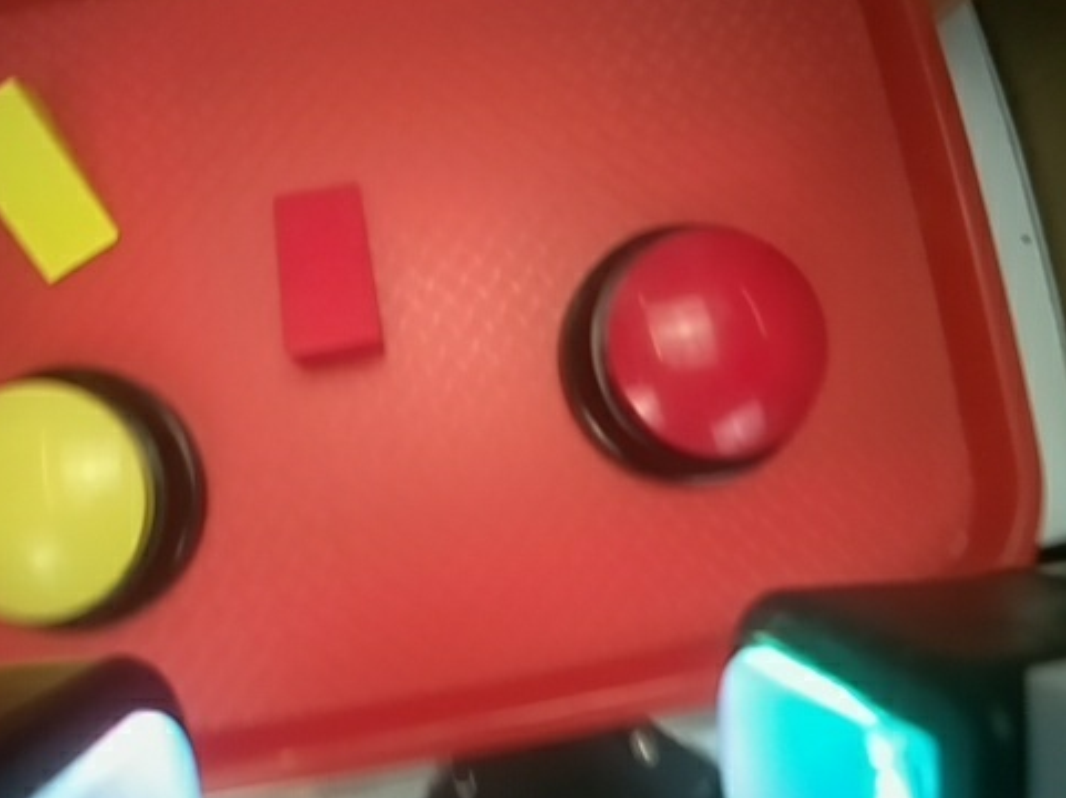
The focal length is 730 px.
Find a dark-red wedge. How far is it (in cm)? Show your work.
Position in the image: (329, 273)
Edge pixels: (280, 282), (372, 269)
Size in the image = √((372 - 280)² + (282 - 269)²) = 93 px
Actual size ≈ 2.9 cm
Depth = focal length · actual size / size in the image = 730 · 2.9 / 93 = 22.8 cm
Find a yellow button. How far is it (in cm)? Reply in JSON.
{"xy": [36, 499], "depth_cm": 21.0}
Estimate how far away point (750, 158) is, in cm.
26.3
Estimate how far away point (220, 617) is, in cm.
24.4
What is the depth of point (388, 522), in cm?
24.8
